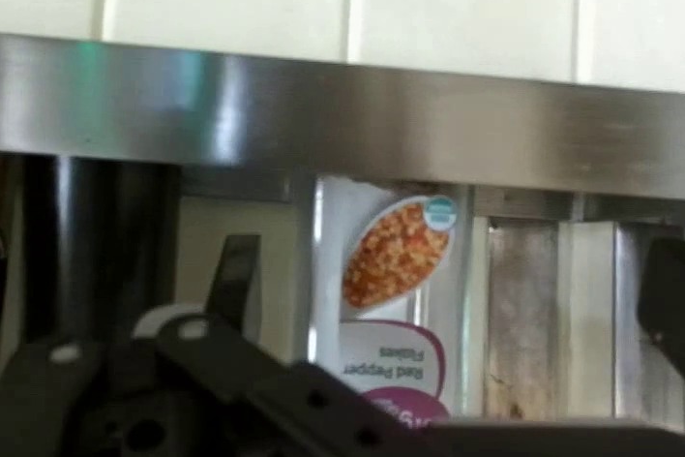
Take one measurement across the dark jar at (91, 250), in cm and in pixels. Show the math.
Real size ≈ 3.5 cm
Opposite edges: (25, 250), (175, 252)
Apparent size = √((175 − 25)² + (252 − 250)²) = 150 px
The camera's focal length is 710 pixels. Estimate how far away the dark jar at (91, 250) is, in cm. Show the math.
Depth = focal length × real size ÷ apparent size = 710 × 3.5 ÷ 150 = 16.6 cm
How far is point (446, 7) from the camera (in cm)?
24.6
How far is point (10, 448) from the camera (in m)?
0.088
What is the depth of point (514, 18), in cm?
24.8
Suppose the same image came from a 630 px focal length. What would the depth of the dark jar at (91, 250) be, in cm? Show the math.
Depth = focal length × real size ÷ apparent size = 630 × 3.5 ÷ 150 = 14.7 cm
